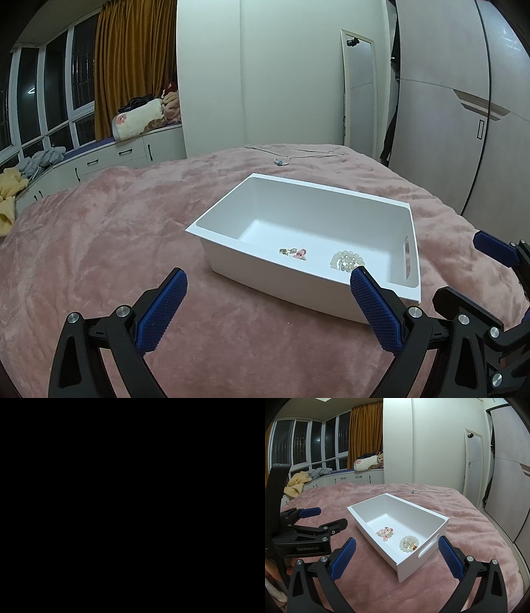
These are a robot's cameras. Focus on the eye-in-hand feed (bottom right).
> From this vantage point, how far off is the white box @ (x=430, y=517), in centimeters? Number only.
28.0
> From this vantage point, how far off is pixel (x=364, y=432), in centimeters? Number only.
168.9
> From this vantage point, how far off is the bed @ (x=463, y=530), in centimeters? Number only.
31.1
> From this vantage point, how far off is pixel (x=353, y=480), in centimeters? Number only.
172.9
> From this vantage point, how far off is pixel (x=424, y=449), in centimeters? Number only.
115.1
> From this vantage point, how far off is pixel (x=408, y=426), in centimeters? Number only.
98.1
